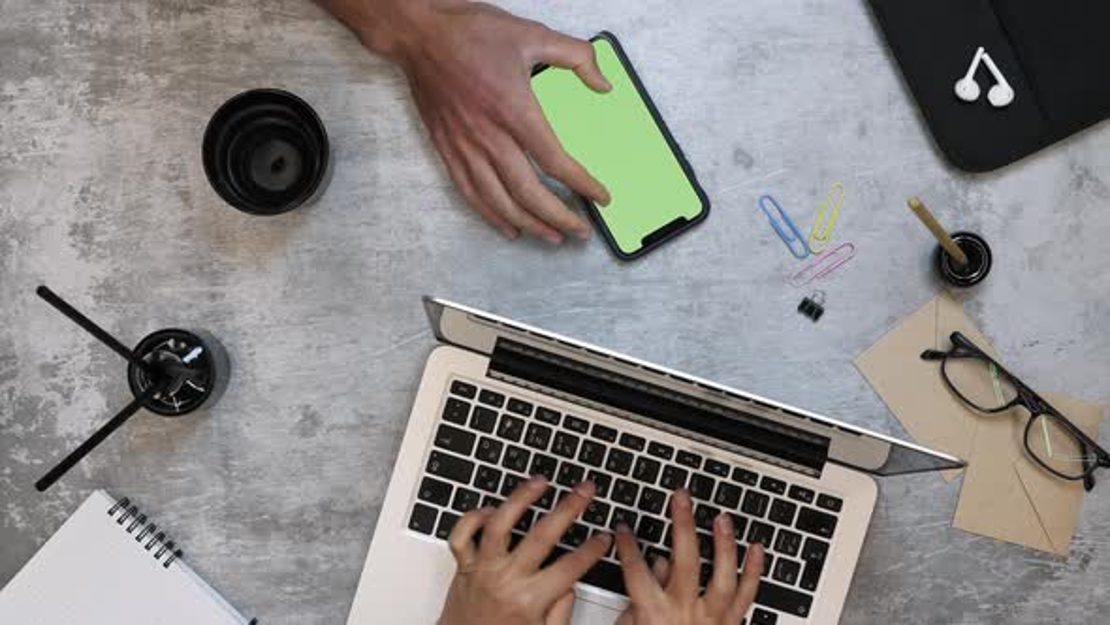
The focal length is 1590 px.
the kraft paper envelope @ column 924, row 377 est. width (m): 0.113
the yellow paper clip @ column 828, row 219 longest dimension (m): 0.050
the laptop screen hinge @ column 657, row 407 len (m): 0.228
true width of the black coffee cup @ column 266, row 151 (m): 0.083
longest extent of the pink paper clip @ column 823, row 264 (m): 0.051
